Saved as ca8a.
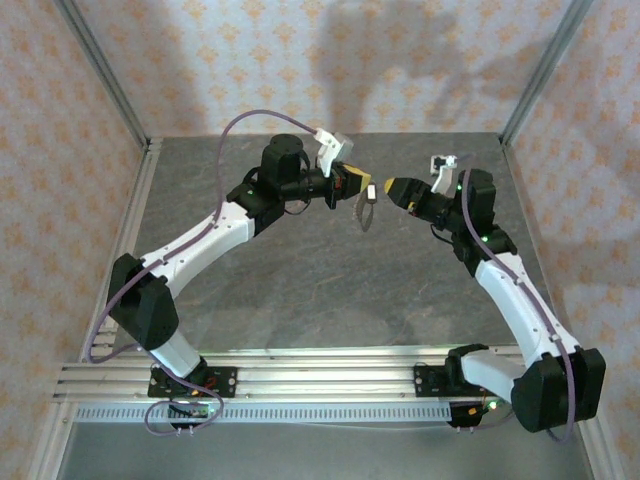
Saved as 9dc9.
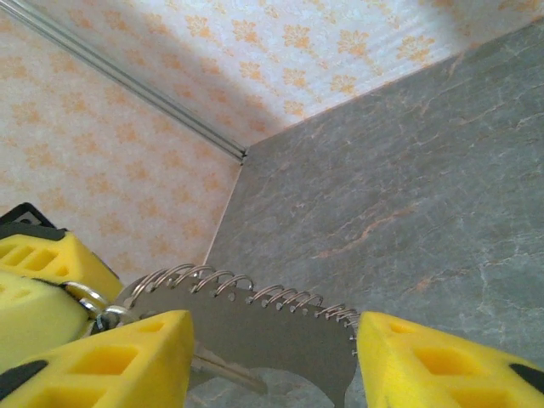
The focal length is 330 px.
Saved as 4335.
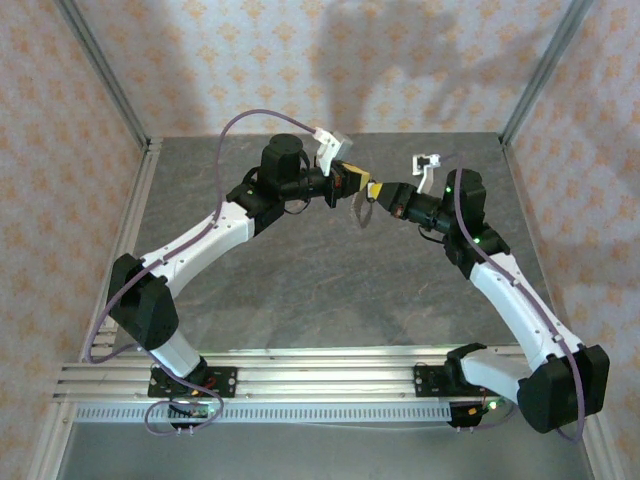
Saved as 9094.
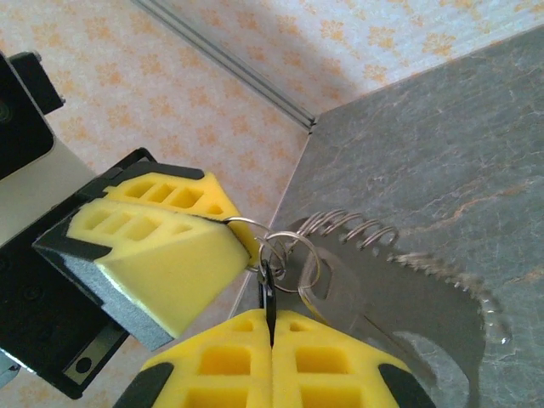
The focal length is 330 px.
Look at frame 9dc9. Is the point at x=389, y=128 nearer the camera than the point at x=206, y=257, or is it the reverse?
point at x=389, y=128

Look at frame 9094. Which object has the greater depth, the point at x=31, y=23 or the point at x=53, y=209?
point at x=31, y=23

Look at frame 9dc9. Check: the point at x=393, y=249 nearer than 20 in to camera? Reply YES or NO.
YES

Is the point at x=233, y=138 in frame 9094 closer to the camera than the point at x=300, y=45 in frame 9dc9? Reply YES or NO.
NO

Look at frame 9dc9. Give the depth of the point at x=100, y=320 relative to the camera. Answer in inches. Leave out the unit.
4

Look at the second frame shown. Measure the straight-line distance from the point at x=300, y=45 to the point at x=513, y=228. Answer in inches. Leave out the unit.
17

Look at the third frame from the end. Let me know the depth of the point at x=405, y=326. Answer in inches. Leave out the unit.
3

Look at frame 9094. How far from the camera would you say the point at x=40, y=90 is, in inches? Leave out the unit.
5

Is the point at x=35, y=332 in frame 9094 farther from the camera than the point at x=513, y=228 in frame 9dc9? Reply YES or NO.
NO

